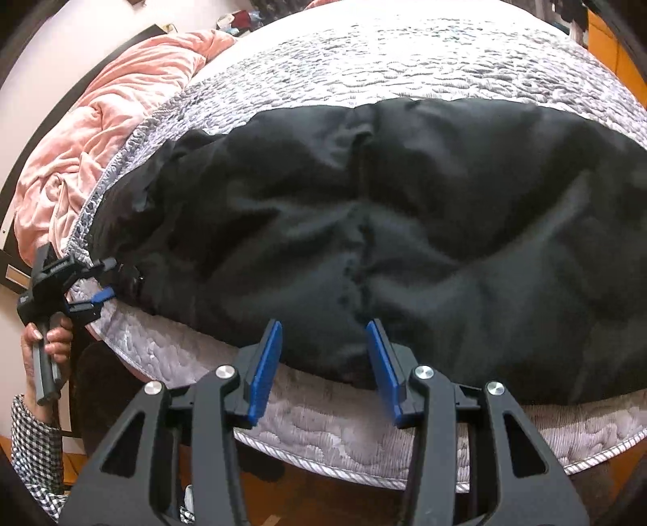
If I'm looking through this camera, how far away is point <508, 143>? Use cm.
11.4 cm
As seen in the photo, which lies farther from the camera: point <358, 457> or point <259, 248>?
Point <259, 248>
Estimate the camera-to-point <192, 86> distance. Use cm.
54.8 cm
